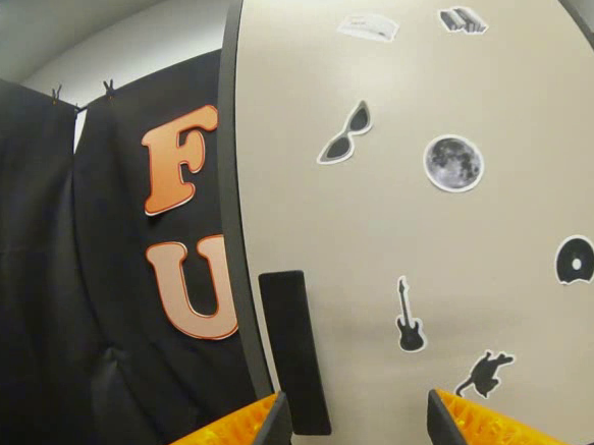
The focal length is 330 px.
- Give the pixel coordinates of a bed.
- no bed visible
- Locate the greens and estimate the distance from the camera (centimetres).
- not in this picture
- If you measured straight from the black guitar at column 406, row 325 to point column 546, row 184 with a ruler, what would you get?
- ~16.1 centimeters
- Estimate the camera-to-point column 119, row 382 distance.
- ~81.5 centimeters
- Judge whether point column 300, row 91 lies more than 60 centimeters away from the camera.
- no
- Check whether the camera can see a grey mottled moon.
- yes
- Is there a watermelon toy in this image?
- no
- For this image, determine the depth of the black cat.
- ~19.3 centimeters
